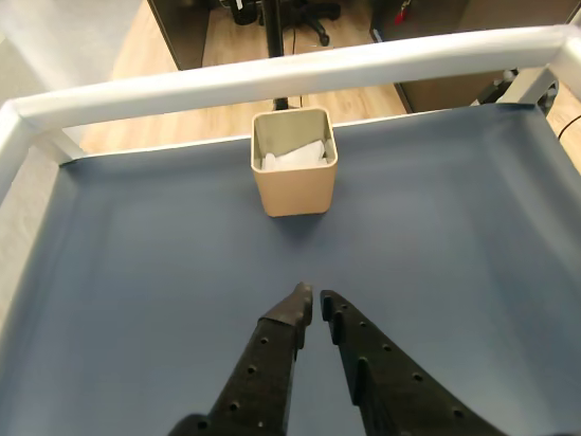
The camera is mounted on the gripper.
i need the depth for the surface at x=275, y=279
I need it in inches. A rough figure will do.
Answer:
11 inches
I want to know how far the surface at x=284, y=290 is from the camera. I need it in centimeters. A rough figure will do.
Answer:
27 centimeters
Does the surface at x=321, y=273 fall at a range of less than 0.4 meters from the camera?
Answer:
Yes
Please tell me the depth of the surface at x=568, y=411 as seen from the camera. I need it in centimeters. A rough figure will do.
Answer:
22 centimeters
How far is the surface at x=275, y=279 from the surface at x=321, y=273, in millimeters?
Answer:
49 millimeters
